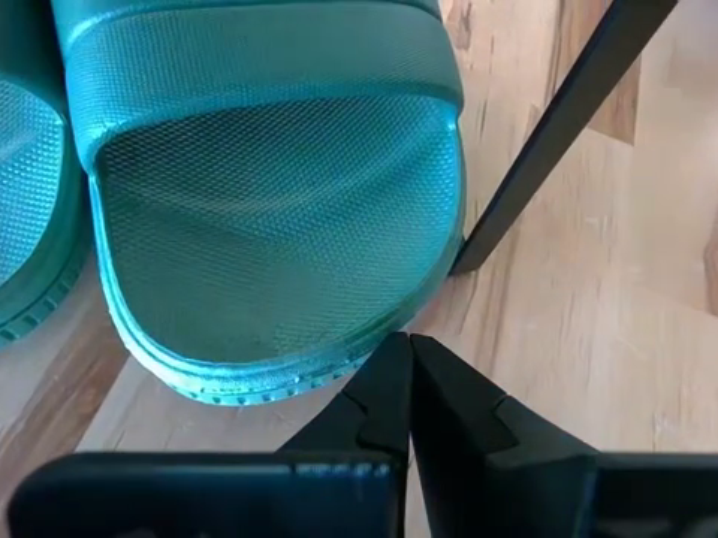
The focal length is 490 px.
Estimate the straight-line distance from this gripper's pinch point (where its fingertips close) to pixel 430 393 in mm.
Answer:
30

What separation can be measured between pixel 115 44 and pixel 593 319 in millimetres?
156

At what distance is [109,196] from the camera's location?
0.115m

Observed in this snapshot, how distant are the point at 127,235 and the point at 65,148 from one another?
1.25 inches

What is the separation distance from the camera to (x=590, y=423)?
145mm

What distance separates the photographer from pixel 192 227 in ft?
0.391

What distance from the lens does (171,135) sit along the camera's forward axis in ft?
0.396

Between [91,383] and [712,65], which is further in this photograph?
[712,65]

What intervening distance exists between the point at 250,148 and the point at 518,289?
3.81 inches

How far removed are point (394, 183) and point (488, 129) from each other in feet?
0.274

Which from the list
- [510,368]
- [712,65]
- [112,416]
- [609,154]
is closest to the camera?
[112,416]

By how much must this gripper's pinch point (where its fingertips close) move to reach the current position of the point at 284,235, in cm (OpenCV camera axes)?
(-3.2, -2.9, 1.3)

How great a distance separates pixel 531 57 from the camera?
215 mm

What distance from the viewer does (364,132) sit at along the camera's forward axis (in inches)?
5.06

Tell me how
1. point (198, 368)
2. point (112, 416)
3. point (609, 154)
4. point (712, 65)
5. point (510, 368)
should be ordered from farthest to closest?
point (712, 65), point (609, 154), point (510, 368), point (112, 416), point (198, 368)

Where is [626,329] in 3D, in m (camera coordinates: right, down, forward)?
(0.091, 0.021, 0.161)

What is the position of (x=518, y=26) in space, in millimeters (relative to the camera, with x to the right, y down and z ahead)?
(74, -113, 223)

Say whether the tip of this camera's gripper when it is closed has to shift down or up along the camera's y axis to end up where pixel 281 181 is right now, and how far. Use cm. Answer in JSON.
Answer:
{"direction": "up", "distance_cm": 4.3}

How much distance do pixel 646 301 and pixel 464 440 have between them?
0.448 feet

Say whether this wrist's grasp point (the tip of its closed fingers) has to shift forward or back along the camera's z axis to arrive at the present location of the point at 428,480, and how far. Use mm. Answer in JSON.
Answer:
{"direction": "back", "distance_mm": 27}

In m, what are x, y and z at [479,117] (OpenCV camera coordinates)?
(0.048, -0.061, 0.194)

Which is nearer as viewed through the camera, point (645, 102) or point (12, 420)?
point (12, 420)

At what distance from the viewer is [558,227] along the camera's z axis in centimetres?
17.5

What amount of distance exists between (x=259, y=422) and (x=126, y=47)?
0.311 feet

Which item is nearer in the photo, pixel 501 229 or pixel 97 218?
pixel 97 218

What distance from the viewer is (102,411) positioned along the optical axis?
126 millimetres

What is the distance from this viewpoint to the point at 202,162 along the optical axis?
12.3 cm
